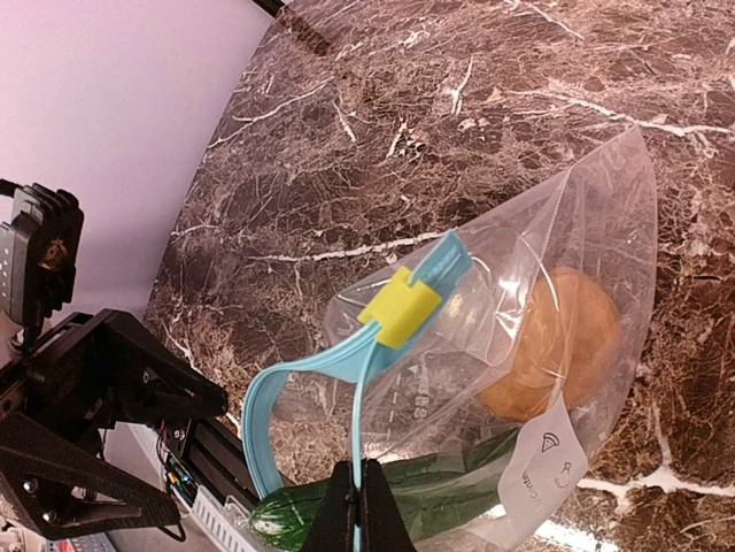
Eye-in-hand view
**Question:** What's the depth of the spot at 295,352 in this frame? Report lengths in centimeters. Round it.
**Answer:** 34

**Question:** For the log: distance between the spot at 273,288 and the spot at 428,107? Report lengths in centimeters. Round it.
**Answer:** 23

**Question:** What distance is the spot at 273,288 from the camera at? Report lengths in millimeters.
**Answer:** 390

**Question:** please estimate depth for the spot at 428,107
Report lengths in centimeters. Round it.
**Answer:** 33

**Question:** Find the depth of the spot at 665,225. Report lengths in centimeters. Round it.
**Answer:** 19

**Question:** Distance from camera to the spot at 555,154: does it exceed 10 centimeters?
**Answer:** Yes.

